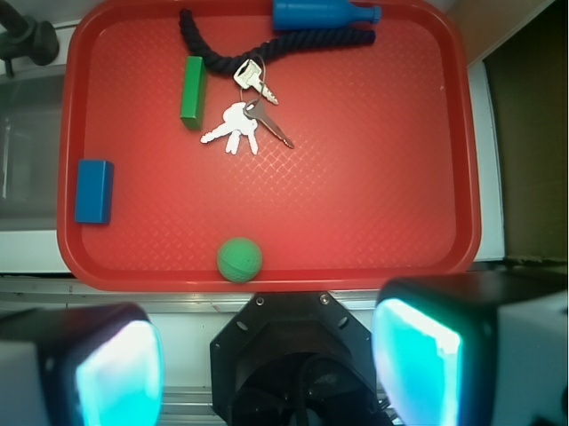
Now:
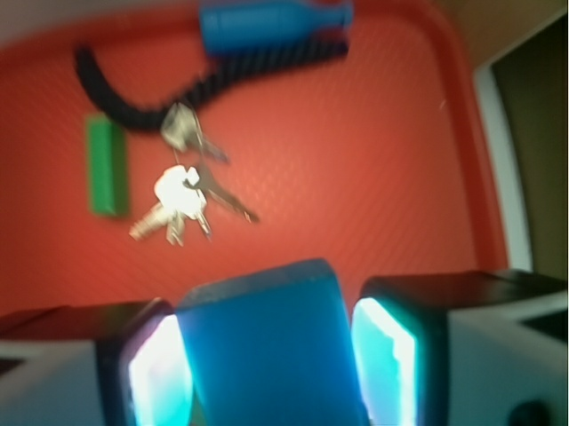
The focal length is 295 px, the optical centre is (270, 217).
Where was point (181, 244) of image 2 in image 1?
[235, 153]
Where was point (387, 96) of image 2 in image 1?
[398, 76]
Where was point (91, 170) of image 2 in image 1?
[186, 89]
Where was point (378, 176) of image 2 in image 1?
[384, 130]
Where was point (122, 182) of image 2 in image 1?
[203, 104]
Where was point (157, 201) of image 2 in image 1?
[223, 122]
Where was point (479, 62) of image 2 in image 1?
[472, 59]
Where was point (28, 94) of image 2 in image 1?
[142, 37]
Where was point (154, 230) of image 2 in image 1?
[218, 140]
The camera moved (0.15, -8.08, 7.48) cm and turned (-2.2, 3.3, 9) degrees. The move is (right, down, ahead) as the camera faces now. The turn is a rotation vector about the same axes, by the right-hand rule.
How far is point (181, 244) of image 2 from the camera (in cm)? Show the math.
In image 1: (235, 153)
Lens distortion: small
With the camera's turn undone = (235, 153) rotated by (2.2, -3.3, -9) degrees = (207, 148)
Parallax in y = 148 - 244 = -96 px
Pixels from centre = 148 - 217 = -69 px
Depth = (focal length * move down - pixels from centre * move ahead) / parallax = (295 * (-8.08) - (-69) * 7.48) / (-96) = (-2383.6 - (-516.12)) / (-96) = -1867.48 / (-96) = 19.5 cm
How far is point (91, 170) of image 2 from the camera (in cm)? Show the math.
In image 1: (186, 89)
Lens distortion: too large to triangulate
Depth ~ 17.2 cm
